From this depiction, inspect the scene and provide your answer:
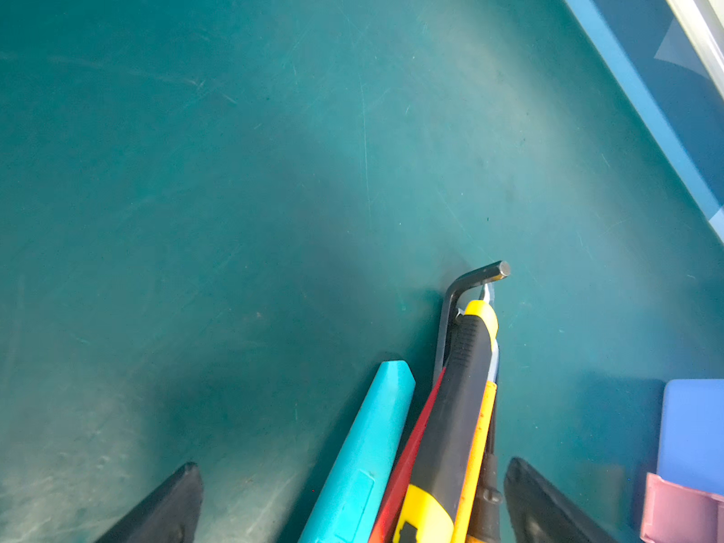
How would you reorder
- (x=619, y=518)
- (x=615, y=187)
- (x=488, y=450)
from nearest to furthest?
(x=488, y=450), (x=619, y=518), (x=615, y=187)

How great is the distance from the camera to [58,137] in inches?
4.76

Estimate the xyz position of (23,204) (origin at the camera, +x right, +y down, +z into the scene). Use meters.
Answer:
(-0.127, -0.024, 0.111)

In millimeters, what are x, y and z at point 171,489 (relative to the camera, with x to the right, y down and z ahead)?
(-49, 52, 72)

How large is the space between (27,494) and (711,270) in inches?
24.49

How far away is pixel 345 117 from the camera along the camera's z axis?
187 mm

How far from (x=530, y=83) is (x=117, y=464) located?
14.74 inches

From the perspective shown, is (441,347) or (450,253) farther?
(450,253)

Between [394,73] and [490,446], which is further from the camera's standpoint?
[394,73]

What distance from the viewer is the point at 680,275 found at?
0.346m

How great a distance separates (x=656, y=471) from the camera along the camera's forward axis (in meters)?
0.244

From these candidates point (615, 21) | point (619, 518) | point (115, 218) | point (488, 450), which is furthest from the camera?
point (615, 21)

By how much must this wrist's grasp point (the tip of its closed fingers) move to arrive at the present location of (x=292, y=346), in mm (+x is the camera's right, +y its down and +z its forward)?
(-30, -22, 53)

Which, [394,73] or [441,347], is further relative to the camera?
[394,73]

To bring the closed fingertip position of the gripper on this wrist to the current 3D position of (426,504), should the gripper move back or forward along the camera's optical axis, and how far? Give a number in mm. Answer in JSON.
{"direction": "forward", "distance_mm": 24}

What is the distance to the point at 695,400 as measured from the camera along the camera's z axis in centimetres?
25.3

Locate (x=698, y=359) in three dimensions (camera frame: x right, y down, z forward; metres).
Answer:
(0.357, 0.087, 0.328)

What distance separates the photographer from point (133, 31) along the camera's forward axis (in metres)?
0.143

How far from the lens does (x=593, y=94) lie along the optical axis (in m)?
0.338

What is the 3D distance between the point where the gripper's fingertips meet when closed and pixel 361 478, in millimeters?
47

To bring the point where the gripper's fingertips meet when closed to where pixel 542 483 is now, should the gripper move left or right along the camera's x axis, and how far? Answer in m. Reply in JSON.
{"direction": "right", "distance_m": 0.050}

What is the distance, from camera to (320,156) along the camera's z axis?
17.3cm

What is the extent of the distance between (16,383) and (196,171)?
0.100m

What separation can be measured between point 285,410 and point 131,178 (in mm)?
116

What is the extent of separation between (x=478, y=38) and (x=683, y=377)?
36.0 cm

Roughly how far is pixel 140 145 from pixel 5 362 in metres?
0.092

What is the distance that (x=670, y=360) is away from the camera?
0.300m
